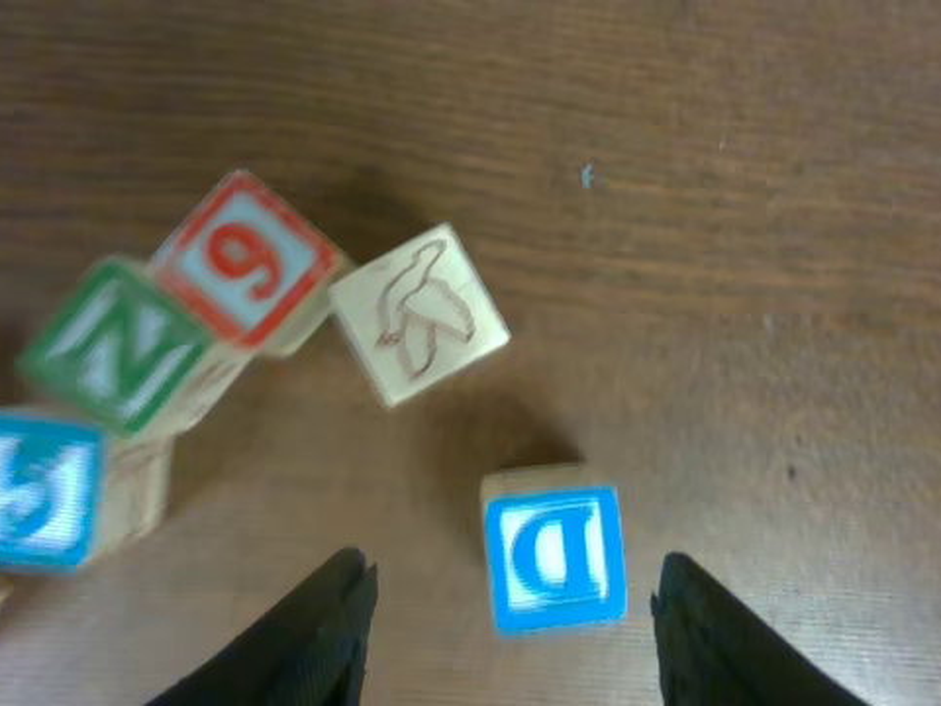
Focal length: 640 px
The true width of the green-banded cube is 3.2 cm.
